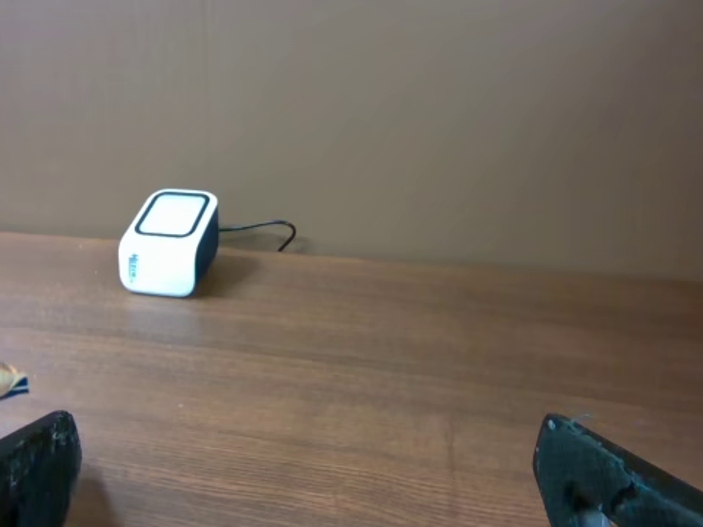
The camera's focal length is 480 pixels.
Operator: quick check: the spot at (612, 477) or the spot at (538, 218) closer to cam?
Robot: The spot at (612, 477).
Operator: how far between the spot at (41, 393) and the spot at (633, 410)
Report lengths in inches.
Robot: ~18.6 inches.
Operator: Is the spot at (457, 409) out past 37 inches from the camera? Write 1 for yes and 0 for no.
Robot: 0
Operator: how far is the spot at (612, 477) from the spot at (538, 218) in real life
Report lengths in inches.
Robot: ~22.5 inches.
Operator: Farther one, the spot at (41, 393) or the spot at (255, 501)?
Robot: The spot at (41, 393).
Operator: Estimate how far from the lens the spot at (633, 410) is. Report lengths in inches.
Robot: ~15.6 inches.
